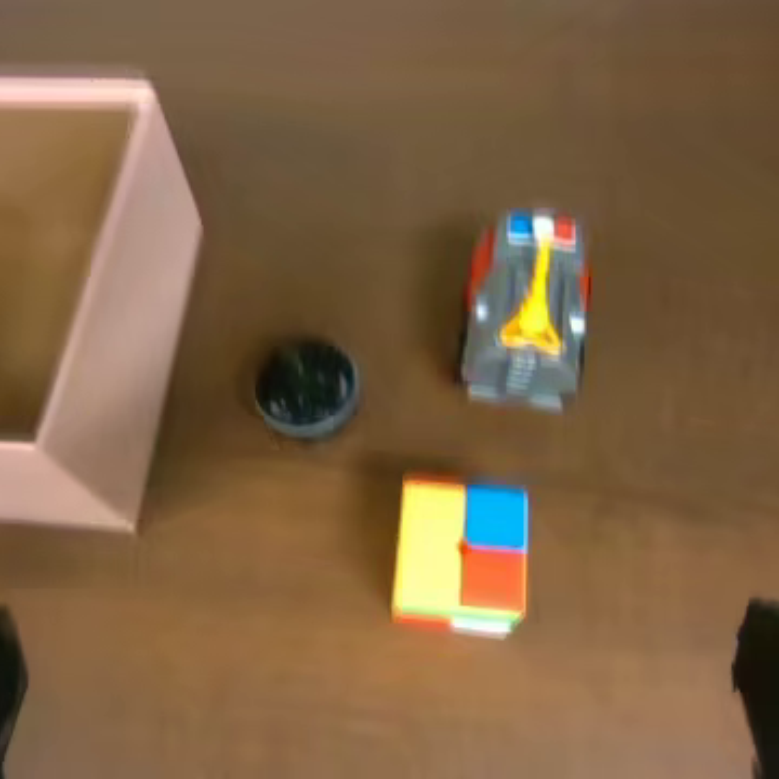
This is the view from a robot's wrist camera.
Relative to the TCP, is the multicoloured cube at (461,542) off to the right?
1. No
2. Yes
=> 2.
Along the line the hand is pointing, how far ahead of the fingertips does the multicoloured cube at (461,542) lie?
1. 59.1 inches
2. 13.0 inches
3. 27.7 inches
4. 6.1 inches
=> 4.
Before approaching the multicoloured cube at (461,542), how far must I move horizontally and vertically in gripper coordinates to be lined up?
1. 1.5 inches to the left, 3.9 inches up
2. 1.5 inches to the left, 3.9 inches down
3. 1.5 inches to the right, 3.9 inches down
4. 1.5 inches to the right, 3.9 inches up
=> 3.
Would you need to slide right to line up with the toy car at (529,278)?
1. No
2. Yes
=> 2.
